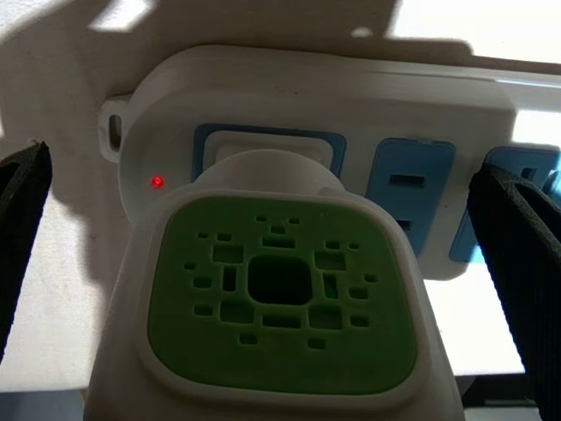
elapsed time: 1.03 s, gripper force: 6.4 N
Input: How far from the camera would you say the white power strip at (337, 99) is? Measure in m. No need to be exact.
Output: 0.14 metres.
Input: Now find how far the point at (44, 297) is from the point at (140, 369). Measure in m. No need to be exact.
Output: 0.15 metres.
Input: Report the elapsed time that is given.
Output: The elapsed time is 1.03 s.
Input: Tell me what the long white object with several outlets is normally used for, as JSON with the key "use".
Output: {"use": "supplying mains power to several electrical devices at once"}
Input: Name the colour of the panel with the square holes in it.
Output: The panel with the square holes is green.
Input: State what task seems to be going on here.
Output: A plug-in device seems to be getting plugged into or pulled out of a socket.
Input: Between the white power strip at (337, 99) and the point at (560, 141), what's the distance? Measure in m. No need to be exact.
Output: 0.06 metres.
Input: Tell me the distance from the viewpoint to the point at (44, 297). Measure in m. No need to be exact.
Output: 0.21 metres.
